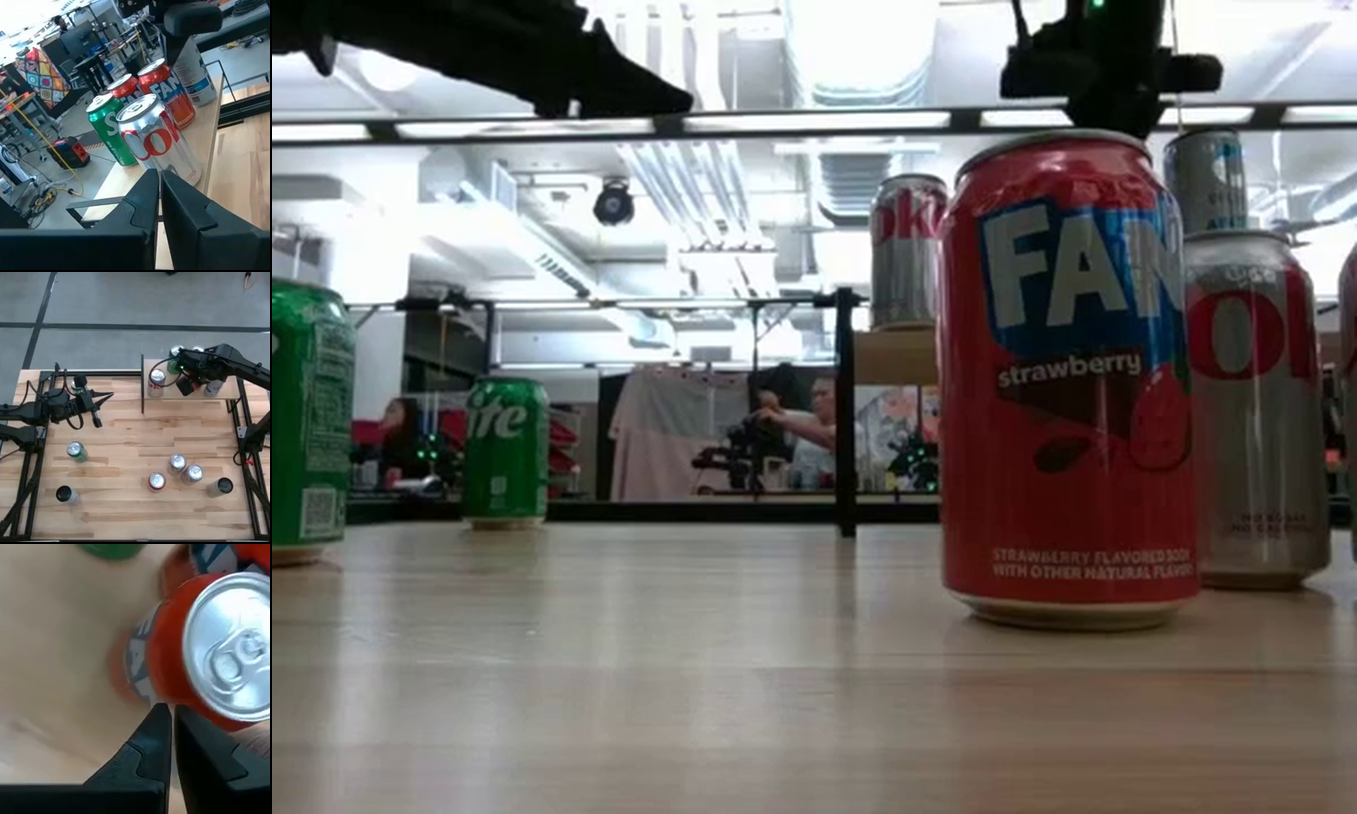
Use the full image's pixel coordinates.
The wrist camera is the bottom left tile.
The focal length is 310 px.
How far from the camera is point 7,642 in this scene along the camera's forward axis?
0.205 m

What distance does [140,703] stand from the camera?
0.741 ft

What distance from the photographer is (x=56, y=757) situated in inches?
13.88

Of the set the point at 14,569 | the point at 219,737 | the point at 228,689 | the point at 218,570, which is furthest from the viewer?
the point at 14,569

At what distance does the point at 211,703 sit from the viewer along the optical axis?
0.106 m

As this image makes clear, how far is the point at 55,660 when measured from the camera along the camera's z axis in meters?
0.213

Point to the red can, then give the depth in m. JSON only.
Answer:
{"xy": [143, 665], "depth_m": 0.135}

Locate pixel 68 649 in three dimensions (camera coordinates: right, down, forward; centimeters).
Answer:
(-4.5, -2.1, 21.5)

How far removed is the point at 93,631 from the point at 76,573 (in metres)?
0.042

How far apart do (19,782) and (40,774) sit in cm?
2.3

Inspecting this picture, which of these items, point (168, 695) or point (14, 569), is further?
point (14, 569)

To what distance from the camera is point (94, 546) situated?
0.200m

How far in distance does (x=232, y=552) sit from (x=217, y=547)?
0.034 ft

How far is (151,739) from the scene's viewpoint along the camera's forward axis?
77mm

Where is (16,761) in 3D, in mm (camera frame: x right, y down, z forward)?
(-126, 88, 343)

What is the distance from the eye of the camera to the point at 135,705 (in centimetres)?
22.5

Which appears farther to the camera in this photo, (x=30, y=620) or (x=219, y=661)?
(x=30, y=620)

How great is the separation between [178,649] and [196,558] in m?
0.082
